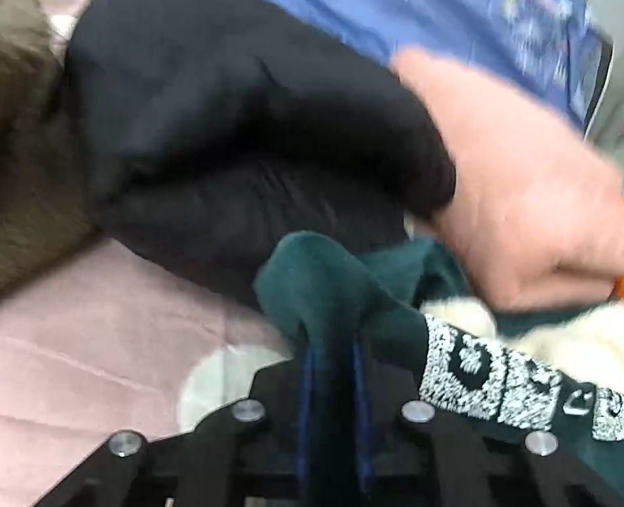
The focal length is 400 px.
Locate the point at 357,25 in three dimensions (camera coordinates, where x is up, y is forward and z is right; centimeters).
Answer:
(49.9, 78.1, 9.5)

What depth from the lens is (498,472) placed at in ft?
0.213

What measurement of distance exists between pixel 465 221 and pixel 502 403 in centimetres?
14.9

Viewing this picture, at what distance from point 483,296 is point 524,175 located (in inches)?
3.74

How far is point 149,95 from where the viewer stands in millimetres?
130

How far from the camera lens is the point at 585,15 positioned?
2.773 ft

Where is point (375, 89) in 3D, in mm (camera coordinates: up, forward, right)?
(79, 182, 30)

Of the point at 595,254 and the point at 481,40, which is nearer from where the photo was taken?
the point at 595,254

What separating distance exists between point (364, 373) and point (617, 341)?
0.940 ft

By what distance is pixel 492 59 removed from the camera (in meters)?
0.888

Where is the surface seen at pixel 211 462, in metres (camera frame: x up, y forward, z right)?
(-0.039, 0.066, -0.019)

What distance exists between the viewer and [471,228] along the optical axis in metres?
0.268

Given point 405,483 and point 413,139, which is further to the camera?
point 413,139

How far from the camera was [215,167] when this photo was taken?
15.3 centimetres

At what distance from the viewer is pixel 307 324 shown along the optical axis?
0.395ft

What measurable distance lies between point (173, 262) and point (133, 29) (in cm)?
11.1

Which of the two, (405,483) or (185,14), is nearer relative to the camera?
(405,483)

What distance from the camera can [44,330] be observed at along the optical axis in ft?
0.510

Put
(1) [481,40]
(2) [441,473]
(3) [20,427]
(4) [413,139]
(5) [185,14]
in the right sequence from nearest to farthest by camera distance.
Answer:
1. (2) [441,473]
2. (3) [20,427]
3. (5) [185,14]
4. (4) [413,139]
5. (1) [481,40]

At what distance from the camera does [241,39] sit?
15.6 centimetres

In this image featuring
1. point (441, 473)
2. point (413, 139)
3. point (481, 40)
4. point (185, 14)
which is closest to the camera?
point (441, 473)

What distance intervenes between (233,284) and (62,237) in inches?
3.38

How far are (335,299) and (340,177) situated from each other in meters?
0.091
